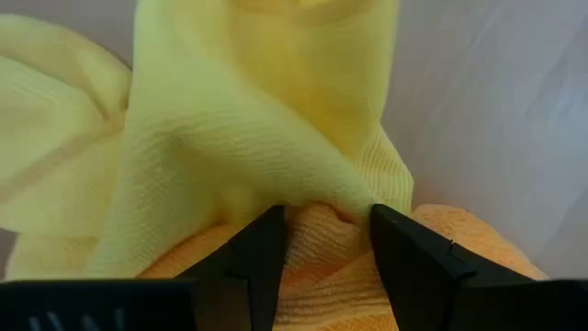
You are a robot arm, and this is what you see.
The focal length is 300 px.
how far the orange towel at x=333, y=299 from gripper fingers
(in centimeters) 2.7 cm.
